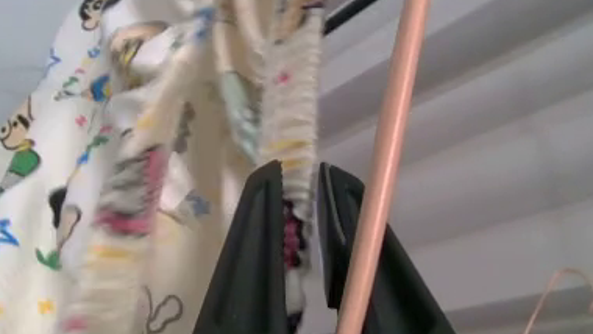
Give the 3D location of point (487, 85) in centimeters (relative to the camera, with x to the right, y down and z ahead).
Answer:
(41.2, -17.7, 113.2)

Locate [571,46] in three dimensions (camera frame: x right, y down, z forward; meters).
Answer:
(0.532, -0.234, 1.024)

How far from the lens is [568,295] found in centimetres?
91.4

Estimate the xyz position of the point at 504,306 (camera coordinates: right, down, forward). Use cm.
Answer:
(40.1, 27.0, 98.5)

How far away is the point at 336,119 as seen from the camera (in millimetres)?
1405

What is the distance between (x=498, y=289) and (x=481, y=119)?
14.36 inches

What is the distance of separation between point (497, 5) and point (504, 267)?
565 millimetres

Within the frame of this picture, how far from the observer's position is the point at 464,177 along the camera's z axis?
111.7cm

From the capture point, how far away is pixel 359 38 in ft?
4.56

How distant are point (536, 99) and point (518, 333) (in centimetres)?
46.1

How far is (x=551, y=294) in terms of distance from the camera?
933mm

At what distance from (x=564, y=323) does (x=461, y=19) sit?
2.247 ft

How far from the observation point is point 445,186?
3.746 feet

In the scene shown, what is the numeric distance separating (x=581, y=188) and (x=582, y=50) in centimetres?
26.8

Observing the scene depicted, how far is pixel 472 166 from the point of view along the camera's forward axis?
1.11 m

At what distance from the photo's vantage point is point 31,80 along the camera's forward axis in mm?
1191

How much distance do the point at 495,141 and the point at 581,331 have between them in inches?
15.82

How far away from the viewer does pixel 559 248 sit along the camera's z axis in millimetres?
944
